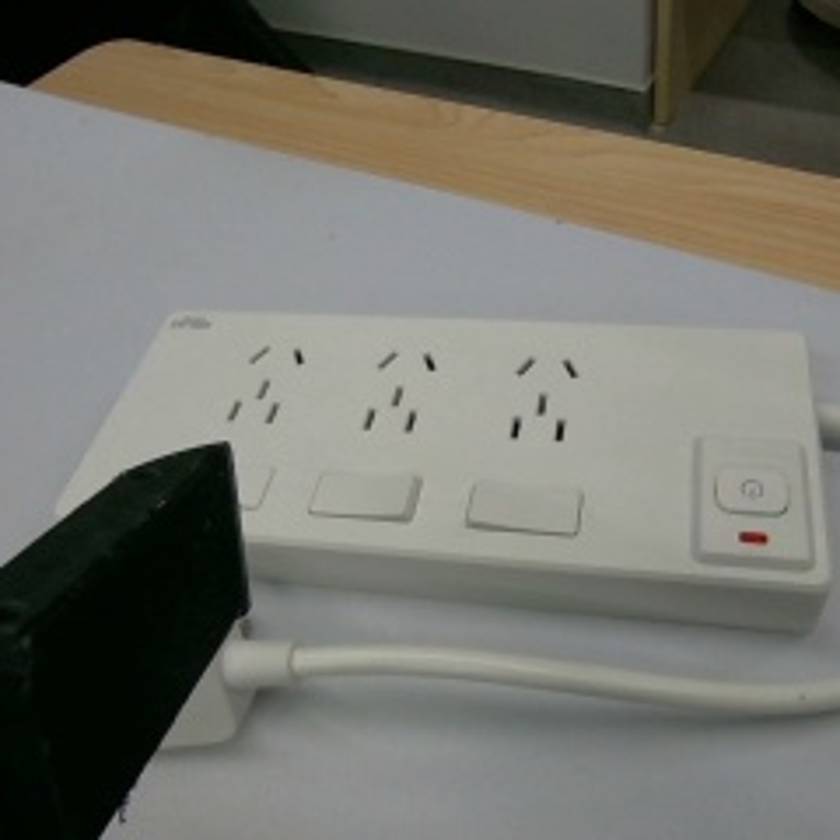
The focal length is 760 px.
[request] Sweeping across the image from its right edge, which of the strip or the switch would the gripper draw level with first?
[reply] the switch
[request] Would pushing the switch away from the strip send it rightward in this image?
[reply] yes
